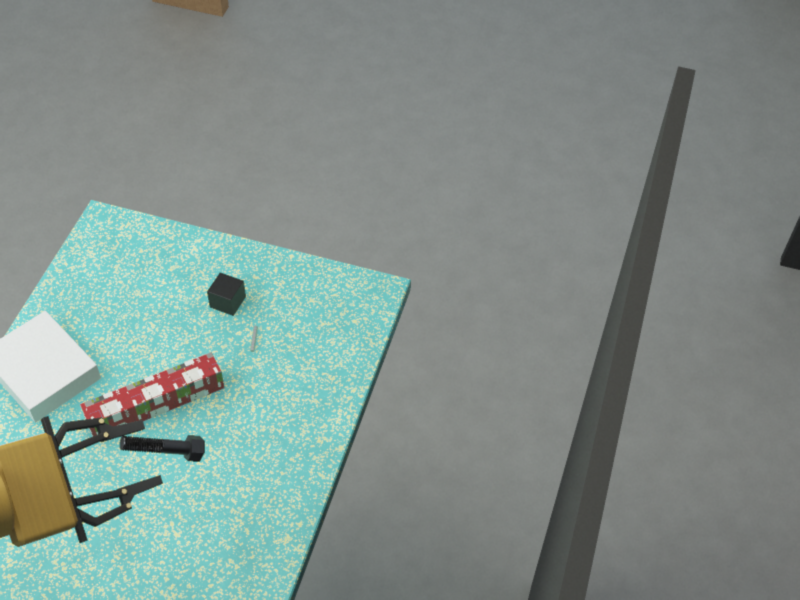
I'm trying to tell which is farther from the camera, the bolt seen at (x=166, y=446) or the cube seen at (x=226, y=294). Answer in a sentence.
Between the cube seen at (x=226, y=294) and the bolt seen at (x=166, y=446), the one that lies farther from the camera is the cube.
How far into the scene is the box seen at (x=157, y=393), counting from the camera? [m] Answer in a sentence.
The z-distance from the camera to the box seen at (x=157, y=393) is 1.52 m.
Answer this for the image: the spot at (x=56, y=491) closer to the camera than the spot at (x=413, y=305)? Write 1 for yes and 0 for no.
1
